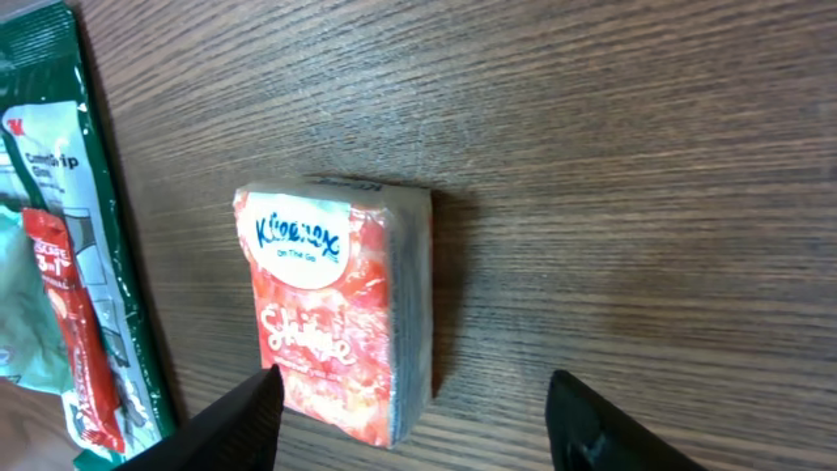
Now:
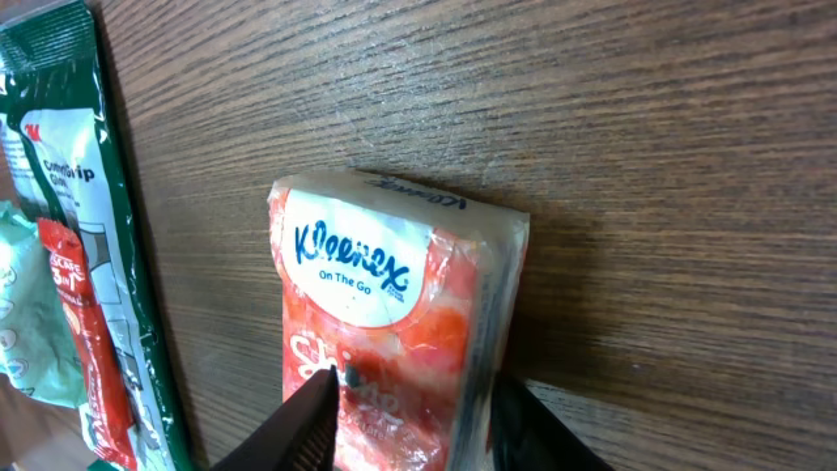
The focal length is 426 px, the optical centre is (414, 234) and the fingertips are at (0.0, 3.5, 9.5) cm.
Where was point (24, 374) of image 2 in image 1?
[10, 362]
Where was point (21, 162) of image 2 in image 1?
[1, 158]
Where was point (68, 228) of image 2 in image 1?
[53, 215]
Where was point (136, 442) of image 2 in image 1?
[123, 424]
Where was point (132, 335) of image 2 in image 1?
[118, 314]
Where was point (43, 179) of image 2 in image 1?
[25, 173]
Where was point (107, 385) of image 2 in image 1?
[94, 366]
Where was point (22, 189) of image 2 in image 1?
[2, 184]
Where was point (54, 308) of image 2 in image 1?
[38, 298]
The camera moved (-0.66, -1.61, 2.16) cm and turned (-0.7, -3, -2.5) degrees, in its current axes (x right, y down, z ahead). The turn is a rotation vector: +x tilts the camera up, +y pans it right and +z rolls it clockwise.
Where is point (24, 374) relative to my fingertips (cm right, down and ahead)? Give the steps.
Match in image 1: (10, 362)
Lens distortion: small
Without the rotation = (10, 362) rotated by (0.7, 3, 2.5) degrees = (47, 334)
Disparity in y = 334 - 374 = -40 px
Pixels from centre = 334 - 234 = 100 px
Depth = (focal length * move down - pixels from centre * move ahead) / disparity = (426 * (-1.61) - 100 * 2.16) / (-40) = (-685.86 - 216) / (-40) = -901.86 / (-40) = 22.5 cm
Right of the camera: about -20.9 cm
Down from the camera: about 7.5 cm
From the fingertips = (right, down, depth) - fingertips = (-20.9, 7.5, 22.5) - (0.0, 3.5, 9.5) = (-20.9, 4.0, 13.0) cm
Would the fingertips close on that exact spot? no
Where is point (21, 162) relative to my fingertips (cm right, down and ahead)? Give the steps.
Match in image 1: (1, 158)
Lens distortion: small
Without the rotation = (1, 158) rotated by (0.7, 3, 2.5) degrees = (45, 140)
Disparity in x = 45 - 21 = 24 px
Pixels from centre = 45 - 414 = -369 px
Depth = (focal length * move right - pixels from centre * move ahead) / disparity = (426 * (-0.66) - (-369) * 2.16) / 24 = (-281.16 - (-797.04)) / 24 = 515.88 / 24 = 21.5 cm
Right of the camera: about -20.1 cm
Down from the camera: about -3.7 cm
From the fingertips = (right, down, depth) - fingertips = (-20.1, -3.7, 21.5) - (0.0, 3.5, 9.5) = (-20.1, -7.2, 12.0) cm
Would the fingertips close on that exact spot? no
